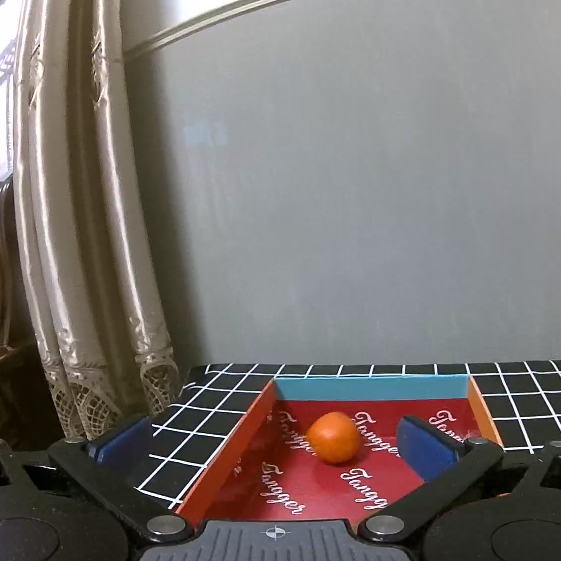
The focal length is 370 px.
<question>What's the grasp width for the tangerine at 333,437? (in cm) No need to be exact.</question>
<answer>4cm.</answer>
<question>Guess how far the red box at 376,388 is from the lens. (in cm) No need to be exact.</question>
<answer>29cm.</answer>
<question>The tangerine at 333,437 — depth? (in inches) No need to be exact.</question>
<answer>11in.</answer>
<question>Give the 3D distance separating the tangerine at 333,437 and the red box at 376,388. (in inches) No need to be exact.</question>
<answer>2in.</answer>
